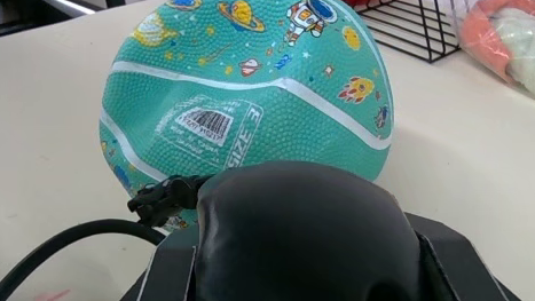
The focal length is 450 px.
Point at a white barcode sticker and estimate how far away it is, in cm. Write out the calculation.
Position in the image: (207, 124)
Edges: (198, 135), (211, 110)
Size in pixels = sqrt((211 - 198)**2 + (135 - 110)**2) = 28 px
Physical size ~ 1.4 cm
Distance from the camera = focal length * physical size / size in pixels = 450 * 1.4 / 28 = 22.5 cm
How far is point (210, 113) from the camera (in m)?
0.219
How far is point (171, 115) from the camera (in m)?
0.230
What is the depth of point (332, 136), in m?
0.217
